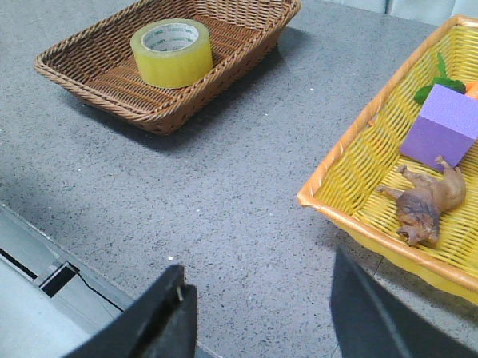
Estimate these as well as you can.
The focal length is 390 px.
the purple block seen at (446, 128) L-R distance from jaws	right: 18.7 centimetres
forward end effector travel left to the purple block seen at (446, 128)	29.2 centimetres
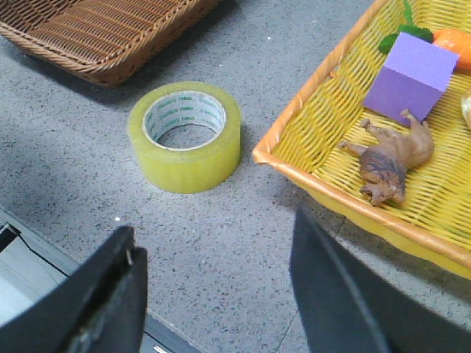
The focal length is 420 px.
the purple block seen at (412, 79) L-R distance from jaws	right: 18.6 centimetres
forward end effector travel left to the tape seen at (191, 169)	24.9 centimetres
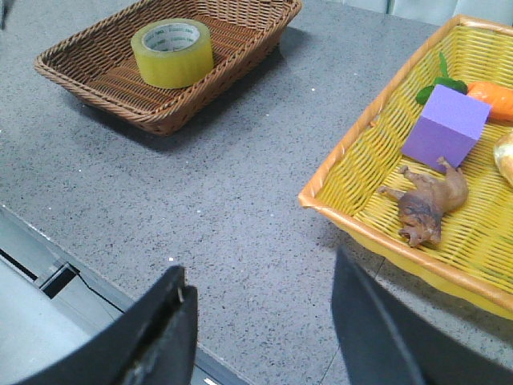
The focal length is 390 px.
the purple block seen at (450, 126) L-R distance from jaws	right: 18.9 centimetres
forward end effector travel left to the purple block seen at (450, 126)	29.2 centimetres
